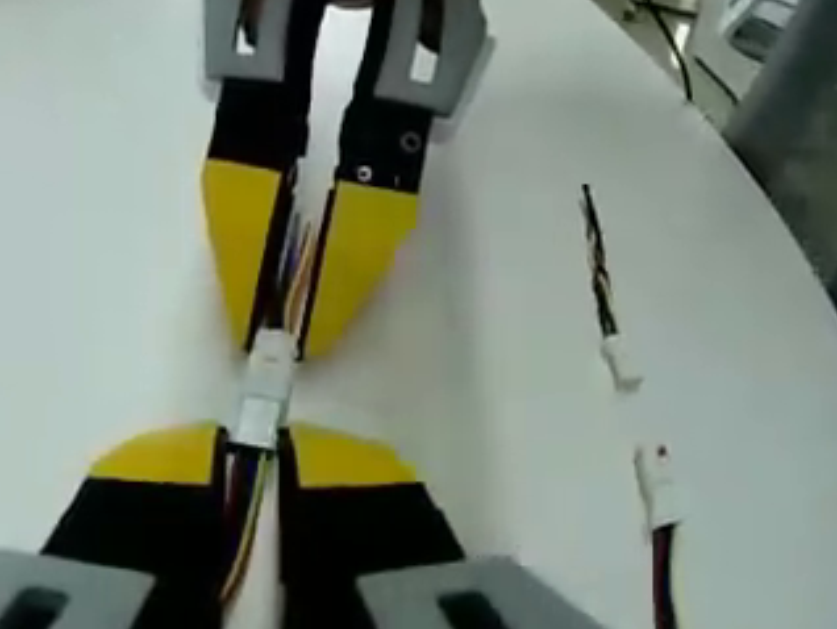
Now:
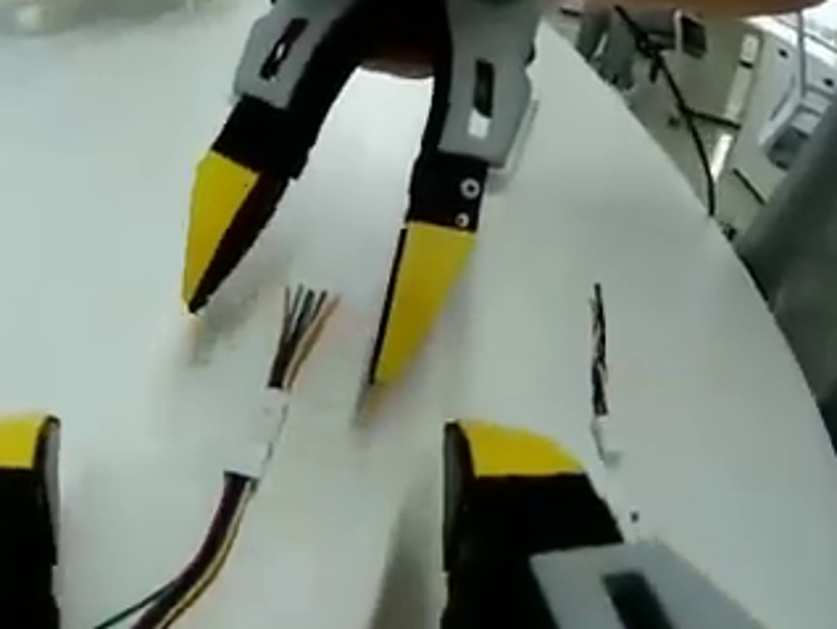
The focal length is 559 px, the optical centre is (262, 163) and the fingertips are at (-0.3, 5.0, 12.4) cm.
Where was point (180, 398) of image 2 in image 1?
[181, 365]
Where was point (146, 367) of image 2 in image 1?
[146, 336]
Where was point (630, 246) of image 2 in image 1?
[614, 141]
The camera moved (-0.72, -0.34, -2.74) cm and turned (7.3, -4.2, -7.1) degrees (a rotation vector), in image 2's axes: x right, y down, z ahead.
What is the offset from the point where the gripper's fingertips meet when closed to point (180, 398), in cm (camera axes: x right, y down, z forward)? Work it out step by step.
Same point in image 1: (181, 365)
Lens distortion: too large to triangulate
Depth ≈ 17.6 cm
Right of the camera ≈ -2.8 cm
Down from the camera ≈ 8.0 cm
From the fingertips = (right, down, depth) - fingertips = (-2.8, 8.0, 17.6) - (-0.3, 5.0, 12.4) = (-2.5, 3.0, 5.2) cm
Between the fingers? no
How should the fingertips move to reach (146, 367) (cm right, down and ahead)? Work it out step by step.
Same point in image 1: (146, 336)
Lens distortion: too large to triangulate
Depth ≈ 18.7 cm
Right of the camera ≈ -4.1 cm
Down from the camera ≈ 7.2 cm
From the fingertips = (right, down, depth) - fingertips = (-4.1, 7.2, 18.7) - (-0.3, 5.0, 12.4) = (-3.8, 2.2, 6.3) cm
Between the fingers? no
